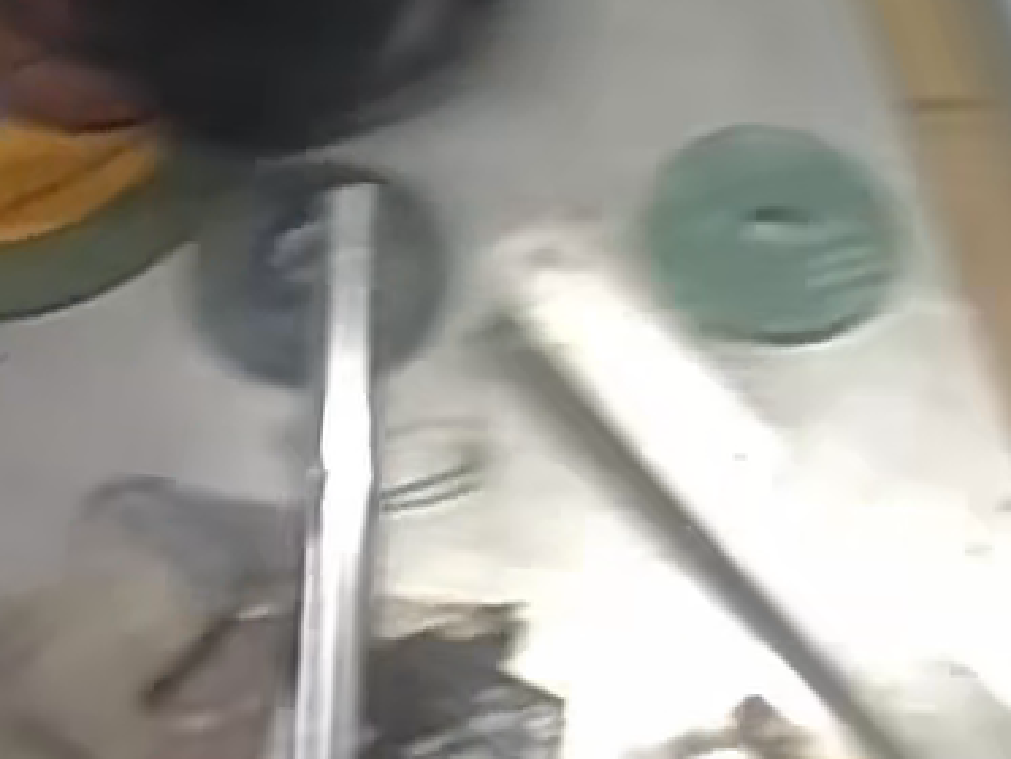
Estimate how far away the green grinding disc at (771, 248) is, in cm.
72.8
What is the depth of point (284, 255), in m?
0.718
